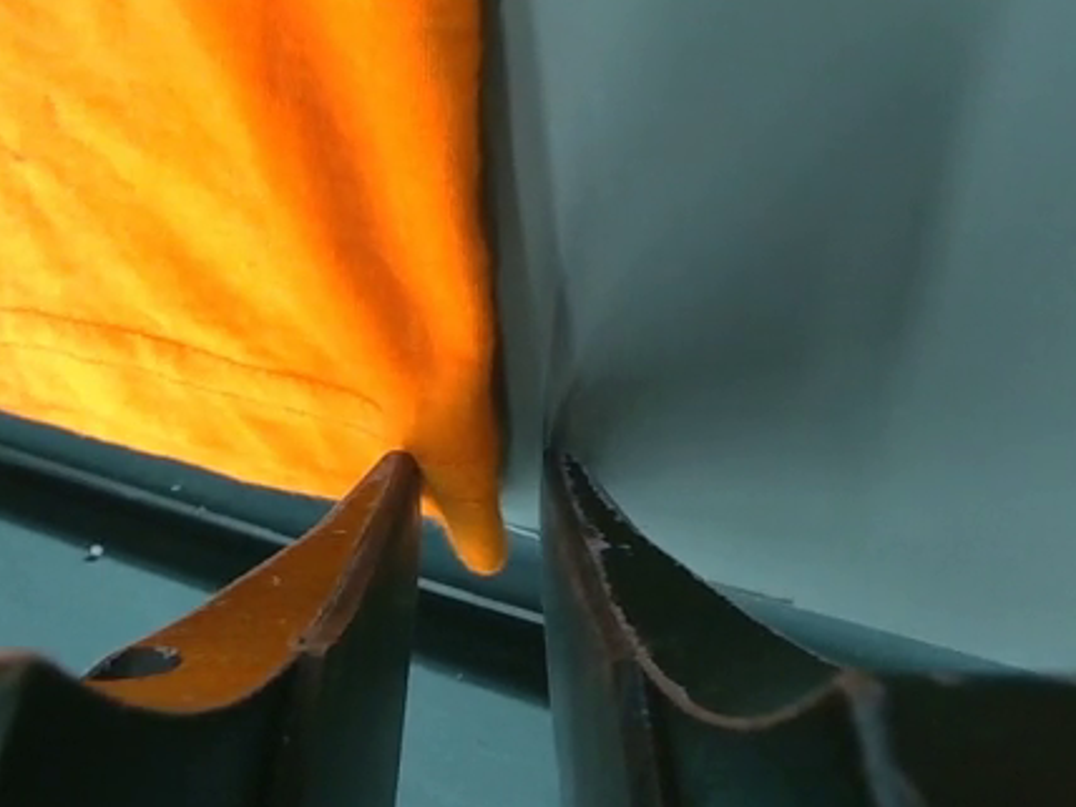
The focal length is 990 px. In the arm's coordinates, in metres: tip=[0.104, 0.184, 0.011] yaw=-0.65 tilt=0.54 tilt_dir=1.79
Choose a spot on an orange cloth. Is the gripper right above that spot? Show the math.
Orange cloth: pixel (91, 28)
Spot straight below the gripper: (478, 466)
Error right in the picture ≈ -0.061 m
Error up in the picture ≈ 0.059 m
Picture right, in the arm's axes = (cos(yaw), sin(yaw)) = (cos(-0.65), sin(-0.65)) = (0.796, -0.605)
Picture up, in the arm's axes = (-sin(yaw), cos(yaw)) = (0.605, 0.796)
Move = error right * picture right + error up * picture up = -0.061 * (0.796, -0.605) + 0.059 * (0.605, 0.796) = (-0.013, 0.084) m
New position = tip + move = (0.104, 0.184) + (-0.013, 0.084) = (0.091, 0.268) m
Distance to move = sqrt((-0.013)^2 + 0.084^2) = 0.085 m
Lined up (within 0.02 m)? 0.085 >= 0.02, so no
